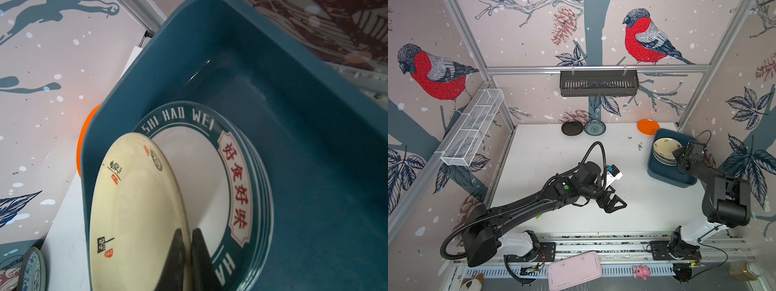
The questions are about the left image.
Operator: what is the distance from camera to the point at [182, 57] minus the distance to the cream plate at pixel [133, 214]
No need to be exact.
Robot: roughly 43 mm
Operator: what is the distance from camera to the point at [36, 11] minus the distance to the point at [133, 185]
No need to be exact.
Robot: roughly 82 mm
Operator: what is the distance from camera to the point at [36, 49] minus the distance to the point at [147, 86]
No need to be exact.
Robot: roughly 49 mm
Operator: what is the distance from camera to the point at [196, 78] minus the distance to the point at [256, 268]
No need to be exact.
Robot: roughly 96 mm
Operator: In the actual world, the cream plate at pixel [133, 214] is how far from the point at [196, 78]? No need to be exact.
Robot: roughly 168 mm
